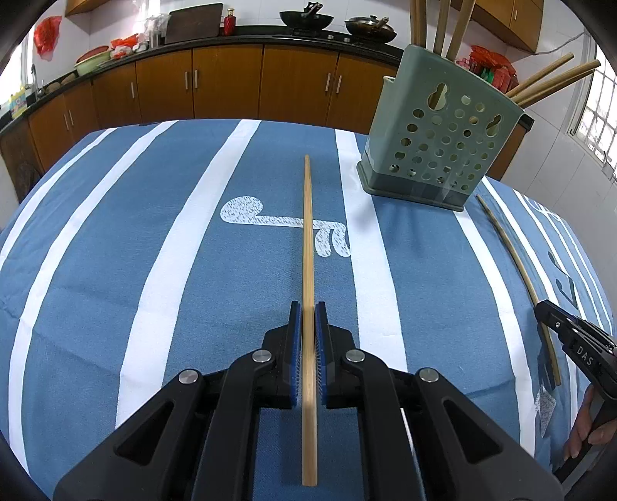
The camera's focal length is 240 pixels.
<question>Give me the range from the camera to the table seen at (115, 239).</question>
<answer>14.1 centimeters</answer>
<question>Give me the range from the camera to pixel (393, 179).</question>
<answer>20.7 centimeters</answer>
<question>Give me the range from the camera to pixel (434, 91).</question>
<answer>13.3 centimeters</answer>
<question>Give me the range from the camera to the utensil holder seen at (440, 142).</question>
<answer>17.1 centimeters</answer>
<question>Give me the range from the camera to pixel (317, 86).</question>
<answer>104.6 centimeters</answer>
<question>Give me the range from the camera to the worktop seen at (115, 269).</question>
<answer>12.6 centimeters</answer>
